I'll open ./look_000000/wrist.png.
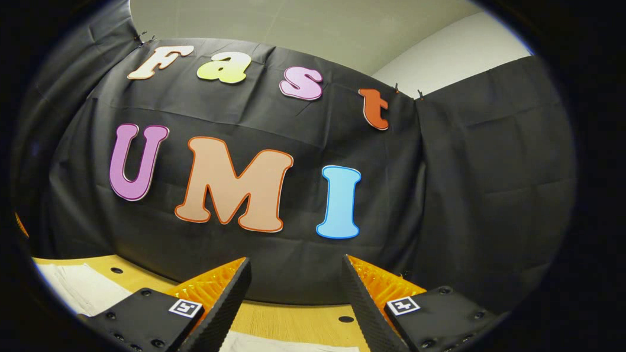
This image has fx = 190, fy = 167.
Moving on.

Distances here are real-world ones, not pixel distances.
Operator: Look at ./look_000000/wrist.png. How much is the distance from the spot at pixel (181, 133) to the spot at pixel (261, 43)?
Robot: 24.2 inches.
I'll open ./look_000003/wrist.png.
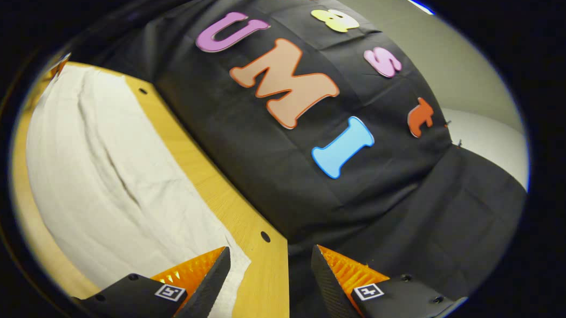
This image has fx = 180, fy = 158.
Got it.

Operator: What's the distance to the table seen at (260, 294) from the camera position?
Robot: 11.7 inches.
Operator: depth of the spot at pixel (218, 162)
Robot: 27.0 inches.
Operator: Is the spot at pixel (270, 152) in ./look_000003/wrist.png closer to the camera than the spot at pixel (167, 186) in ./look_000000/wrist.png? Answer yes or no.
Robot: No.
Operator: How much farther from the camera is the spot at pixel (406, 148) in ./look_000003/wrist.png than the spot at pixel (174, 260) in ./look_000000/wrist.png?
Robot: 10.6 inches.
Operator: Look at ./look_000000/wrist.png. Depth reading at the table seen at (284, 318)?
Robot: 17.6 inches.
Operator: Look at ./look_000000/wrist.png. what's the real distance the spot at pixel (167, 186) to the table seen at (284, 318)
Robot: 24.0 inches.
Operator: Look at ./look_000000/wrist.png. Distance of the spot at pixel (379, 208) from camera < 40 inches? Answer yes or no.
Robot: Yes.
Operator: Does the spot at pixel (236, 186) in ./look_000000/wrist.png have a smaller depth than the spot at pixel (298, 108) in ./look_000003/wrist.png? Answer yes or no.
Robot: Yes.
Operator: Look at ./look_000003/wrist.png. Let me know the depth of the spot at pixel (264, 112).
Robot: 24.6 inches.
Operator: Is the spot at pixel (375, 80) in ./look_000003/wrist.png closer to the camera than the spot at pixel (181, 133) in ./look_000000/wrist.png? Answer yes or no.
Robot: No.
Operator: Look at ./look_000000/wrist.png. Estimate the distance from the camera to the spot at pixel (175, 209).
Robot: 18.0 inches.
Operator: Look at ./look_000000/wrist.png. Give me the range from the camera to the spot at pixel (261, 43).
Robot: 26.0 inches.
